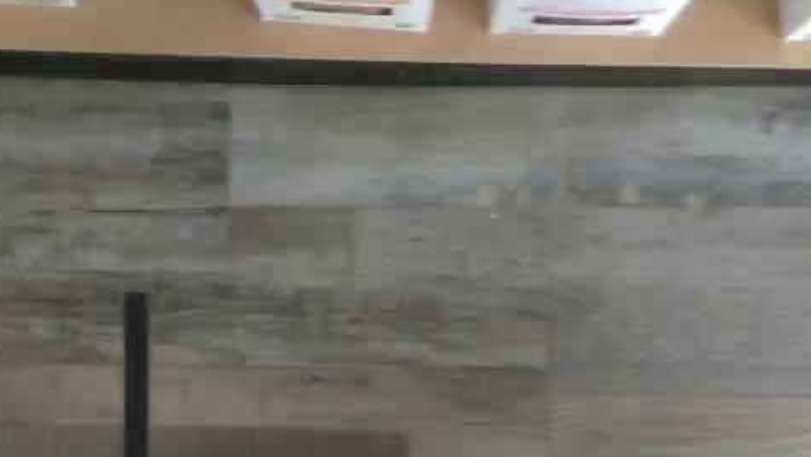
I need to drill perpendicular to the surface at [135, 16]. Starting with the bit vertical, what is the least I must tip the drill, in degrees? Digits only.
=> 0
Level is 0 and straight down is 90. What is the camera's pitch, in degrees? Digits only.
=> 83
